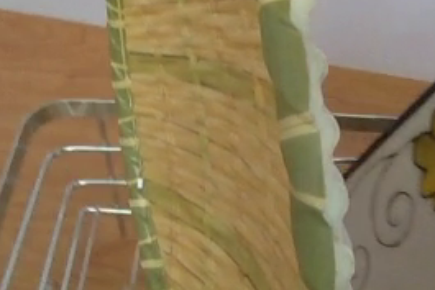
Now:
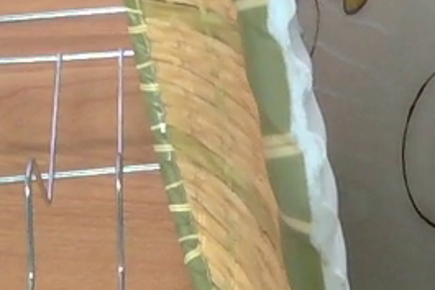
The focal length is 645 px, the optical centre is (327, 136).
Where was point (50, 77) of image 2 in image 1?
hidden
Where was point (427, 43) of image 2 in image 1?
out of view
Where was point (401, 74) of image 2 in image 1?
out of view
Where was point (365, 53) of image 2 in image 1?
out of view
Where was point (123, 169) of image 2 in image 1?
out of view
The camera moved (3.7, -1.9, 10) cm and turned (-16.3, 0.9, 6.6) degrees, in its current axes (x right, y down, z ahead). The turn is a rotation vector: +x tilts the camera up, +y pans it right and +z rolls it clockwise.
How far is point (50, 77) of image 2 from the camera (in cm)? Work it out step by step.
In image 1: hidden, so can't triangulate
Depth ≈ 33.4 cm
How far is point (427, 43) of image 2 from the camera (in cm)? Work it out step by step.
In image 1: out of view, so can't triangulate
Depth ≈ 14.7 cm
